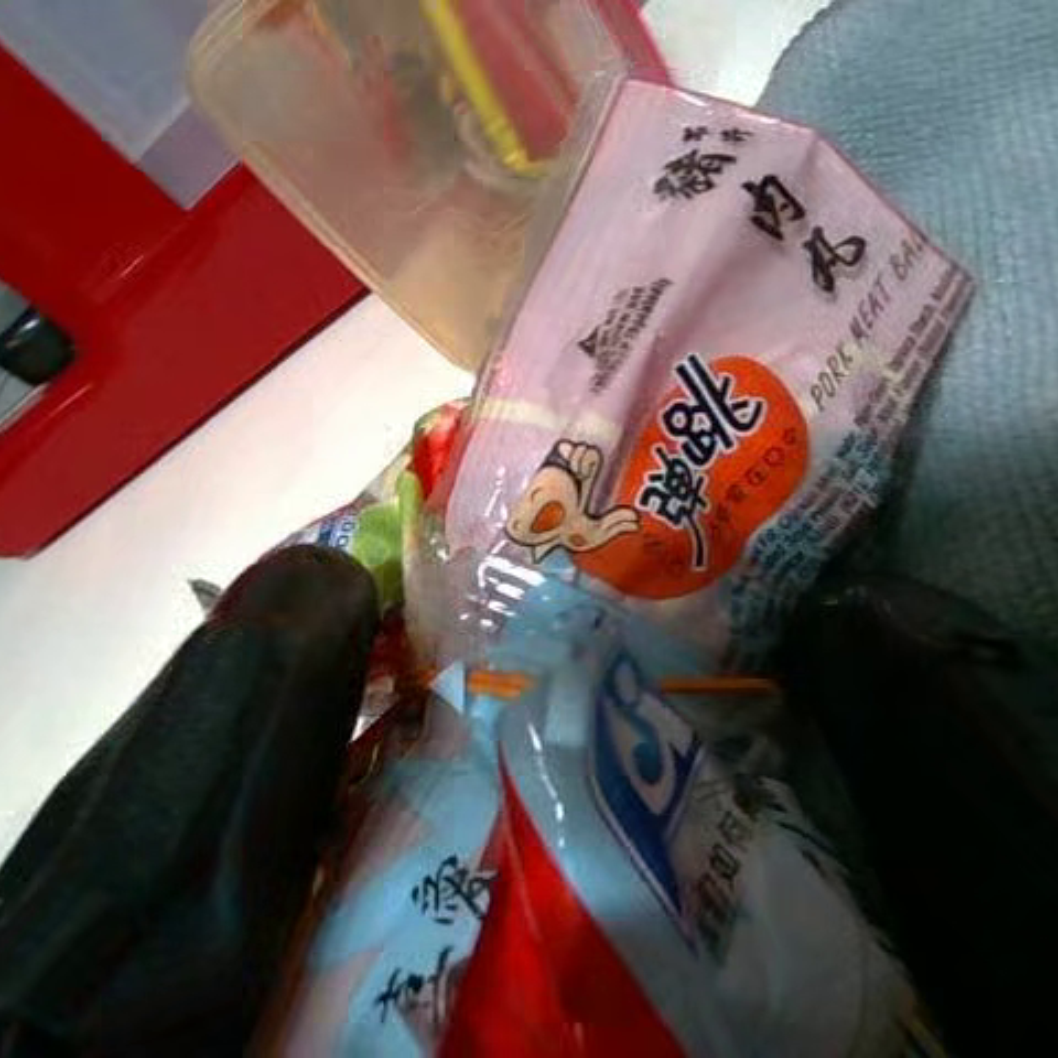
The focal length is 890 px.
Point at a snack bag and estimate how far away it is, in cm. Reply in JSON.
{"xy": [704, 380], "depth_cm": 8.9}
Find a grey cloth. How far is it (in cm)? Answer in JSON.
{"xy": [1050, 133], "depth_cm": 10.4}
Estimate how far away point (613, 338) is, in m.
0.087
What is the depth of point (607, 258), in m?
0.088
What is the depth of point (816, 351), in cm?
9.3
